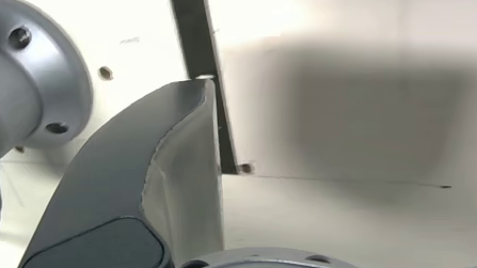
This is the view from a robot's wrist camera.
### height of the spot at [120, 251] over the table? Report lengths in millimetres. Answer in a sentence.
Its height is 160 millimeters.

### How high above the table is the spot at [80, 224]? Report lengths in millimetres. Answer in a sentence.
It's 156 millimeters up.

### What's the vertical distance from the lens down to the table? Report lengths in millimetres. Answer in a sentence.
It's 199 millimeters up.

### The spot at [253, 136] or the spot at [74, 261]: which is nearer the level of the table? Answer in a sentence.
The spot at [253, 136] is lower.

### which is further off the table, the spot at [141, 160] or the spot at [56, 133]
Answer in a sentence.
It's the spot at [141, 160].

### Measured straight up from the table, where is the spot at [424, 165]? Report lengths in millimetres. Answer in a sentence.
It's 0 millimeters up.

